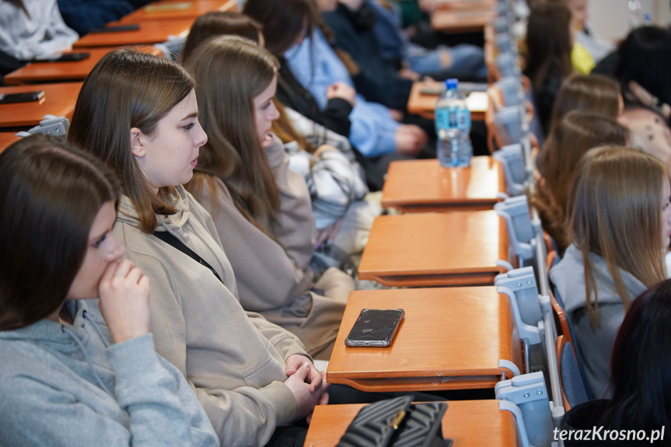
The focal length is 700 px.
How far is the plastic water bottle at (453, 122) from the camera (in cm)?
293.9
